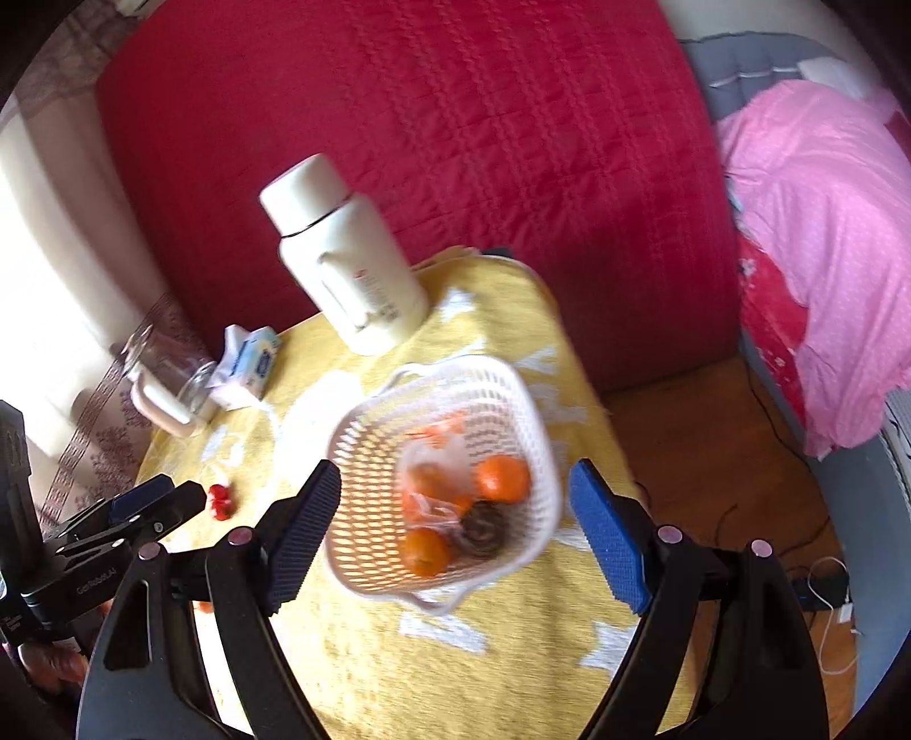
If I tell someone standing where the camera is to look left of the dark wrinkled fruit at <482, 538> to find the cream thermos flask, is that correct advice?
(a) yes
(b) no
(a)
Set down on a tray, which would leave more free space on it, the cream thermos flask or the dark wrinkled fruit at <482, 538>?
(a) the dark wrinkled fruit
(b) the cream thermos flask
(a)
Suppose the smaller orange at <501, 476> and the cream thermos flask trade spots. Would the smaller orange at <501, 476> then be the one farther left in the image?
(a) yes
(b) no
(a)
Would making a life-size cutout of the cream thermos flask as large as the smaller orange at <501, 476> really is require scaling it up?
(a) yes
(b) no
(b)
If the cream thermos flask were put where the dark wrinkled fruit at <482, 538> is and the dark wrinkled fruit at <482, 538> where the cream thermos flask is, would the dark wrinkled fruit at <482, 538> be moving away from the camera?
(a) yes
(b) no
(a)
